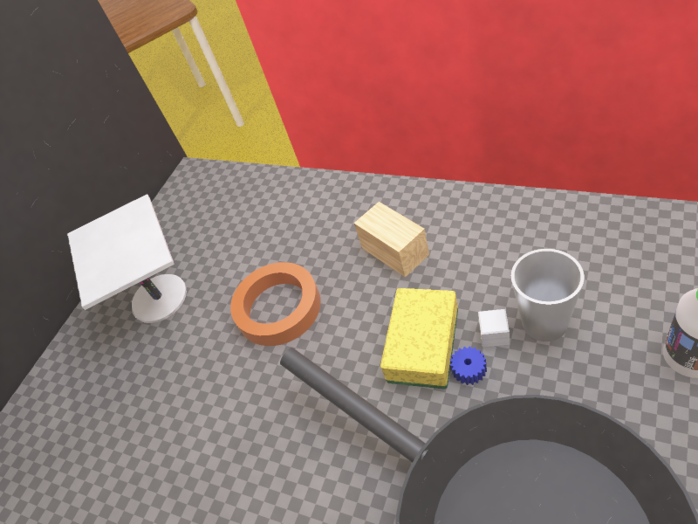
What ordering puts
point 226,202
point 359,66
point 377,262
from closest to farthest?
point 377,262 < point 226,202 < point 359,66

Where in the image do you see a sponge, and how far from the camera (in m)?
(420, 338), 0.627 m

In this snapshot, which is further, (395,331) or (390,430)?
(395,331)

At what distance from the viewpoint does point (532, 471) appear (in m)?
0.550

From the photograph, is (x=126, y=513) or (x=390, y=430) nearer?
(x=390, y=430)

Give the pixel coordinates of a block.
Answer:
(392, 238)

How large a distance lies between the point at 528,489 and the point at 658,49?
69.2 cm

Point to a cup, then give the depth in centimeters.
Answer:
(546, 285), 63.4 centimeters

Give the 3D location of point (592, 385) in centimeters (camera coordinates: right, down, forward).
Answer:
(24.3, 12.3, 59.1)

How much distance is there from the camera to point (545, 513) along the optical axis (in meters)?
0.525

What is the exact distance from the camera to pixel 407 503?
523mm

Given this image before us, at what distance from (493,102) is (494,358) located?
1.917ft

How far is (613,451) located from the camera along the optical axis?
52.8 cm

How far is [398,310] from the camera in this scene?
65.6 cm

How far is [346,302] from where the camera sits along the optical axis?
725mm

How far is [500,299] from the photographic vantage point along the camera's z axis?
0.678 meters

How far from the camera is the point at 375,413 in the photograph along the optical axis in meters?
0.567

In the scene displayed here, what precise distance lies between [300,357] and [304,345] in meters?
0.095

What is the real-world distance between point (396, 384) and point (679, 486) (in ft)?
0.899

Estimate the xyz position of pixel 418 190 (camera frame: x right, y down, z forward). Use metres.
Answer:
(0.096, -0.098, 0.816)
